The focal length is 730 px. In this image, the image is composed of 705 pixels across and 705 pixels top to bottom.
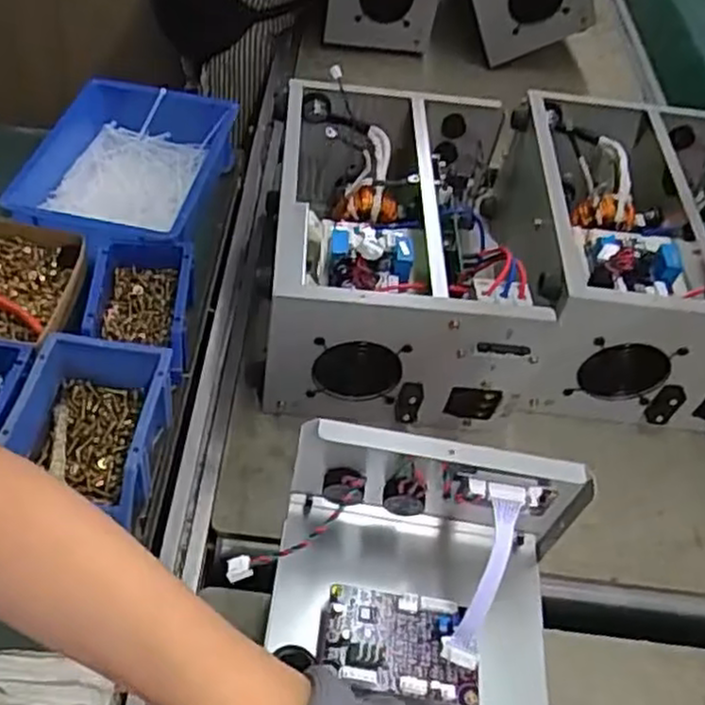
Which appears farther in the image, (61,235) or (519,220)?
(519,220)

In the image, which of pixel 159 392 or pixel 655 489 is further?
pixel 655 489

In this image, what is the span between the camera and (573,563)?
71.6 cm

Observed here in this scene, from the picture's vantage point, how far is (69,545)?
29.6 centimetres

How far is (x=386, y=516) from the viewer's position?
20.34 inches

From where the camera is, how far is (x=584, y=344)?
2.381ft

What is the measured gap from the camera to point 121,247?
0.779m

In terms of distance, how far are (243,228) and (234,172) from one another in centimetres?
7.8

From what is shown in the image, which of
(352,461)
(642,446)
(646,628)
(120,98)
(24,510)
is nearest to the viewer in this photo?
(24,510)

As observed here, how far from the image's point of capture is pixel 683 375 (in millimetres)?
773

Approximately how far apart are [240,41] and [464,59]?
39.3 cm

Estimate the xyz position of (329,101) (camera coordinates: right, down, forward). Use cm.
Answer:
(-2.9, -29.9, 88.3)

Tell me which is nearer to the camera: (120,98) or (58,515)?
(58,515)

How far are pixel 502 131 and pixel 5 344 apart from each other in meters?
0.652

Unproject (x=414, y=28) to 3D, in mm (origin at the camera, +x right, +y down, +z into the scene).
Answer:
(102, -544, 1261)

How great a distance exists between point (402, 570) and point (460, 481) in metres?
0.133

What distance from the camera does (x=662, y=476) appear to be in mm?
802

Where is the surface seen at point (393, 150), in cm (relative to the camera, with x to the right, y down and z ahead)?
(4.7, -24.4, 89.9)

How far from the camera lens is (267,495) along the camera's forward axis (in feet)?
2.362

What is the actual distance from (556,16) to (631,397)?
72.0 centimetres

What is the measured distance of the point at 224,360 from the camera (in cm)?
83.5

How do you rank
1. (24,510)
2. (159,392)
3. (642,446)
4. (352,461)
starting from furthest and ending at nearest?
(642,446) → (159,392) → (352,461) → (24,510)

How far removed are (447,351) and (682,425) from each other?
32.2cm
